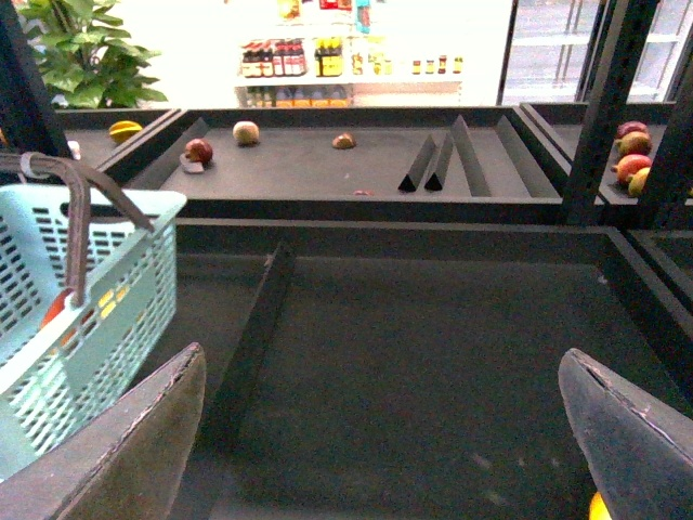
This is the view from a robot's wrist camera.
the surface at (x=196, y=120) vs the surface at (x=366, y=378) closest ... The surface at (x=366, y=378)
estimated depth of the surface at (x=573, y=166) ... 32.1 in
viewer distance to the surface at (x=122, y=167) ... 45.8 in
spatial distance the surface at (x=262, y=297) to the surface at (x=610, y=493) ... 24.5 in
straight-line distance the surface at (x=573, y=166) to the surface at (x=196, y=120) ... 50.9 in
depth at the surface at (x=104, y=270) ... 17.1 in
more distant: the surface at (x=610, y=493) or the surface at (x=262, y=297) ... The surface at (x=262, y=297)
